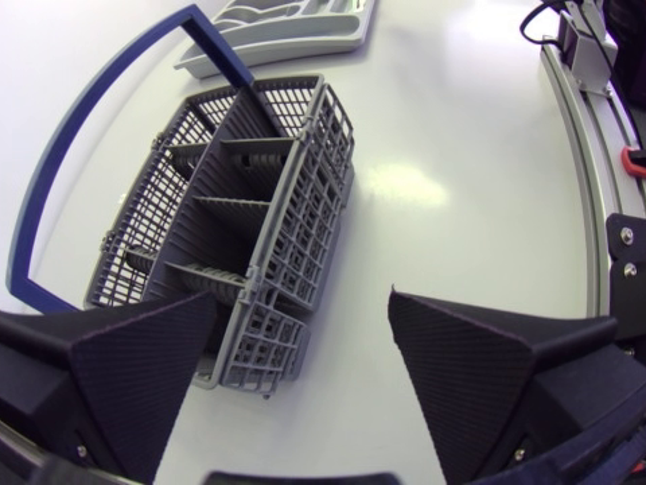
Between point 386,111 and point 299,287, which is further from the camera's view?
point 386,111

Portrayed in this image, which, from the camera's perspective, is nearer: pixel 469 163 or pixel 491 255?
pixel 491 255

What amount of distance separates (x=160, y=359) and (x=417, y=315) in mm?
73

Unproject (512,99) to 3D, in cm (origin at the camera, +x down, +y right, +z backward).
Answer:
(-16.1, 22.6, -27.9)

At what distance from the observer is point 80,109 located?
0.333 ft

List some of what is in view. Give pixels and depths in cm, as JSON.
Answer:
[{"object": "basket", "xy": [287, 175], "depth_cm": 18.0}]

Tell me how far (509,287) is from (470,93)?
0.227 m

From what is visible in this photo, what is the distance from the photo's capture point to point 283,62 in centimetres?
43.0

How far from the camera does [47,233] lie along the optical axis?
48.2cm

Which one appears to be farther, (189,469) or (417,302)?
(189,469)

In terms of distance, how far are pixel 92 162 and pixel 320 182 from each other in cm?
61.9

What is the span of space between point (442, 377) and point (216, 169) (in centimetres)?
20.5

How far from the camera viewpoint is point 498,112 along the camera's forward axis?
0.278 meters

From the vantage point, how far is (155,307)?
6.6 centimetres

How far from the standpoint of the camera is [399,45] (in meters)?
0.369

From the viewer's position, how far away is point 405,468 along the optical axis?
183 millimetres

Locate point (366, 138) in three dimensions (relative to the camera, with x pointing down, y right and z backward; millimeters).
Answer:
(-113, 49, -316)

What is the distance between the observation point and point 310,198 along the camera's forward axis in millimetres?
210
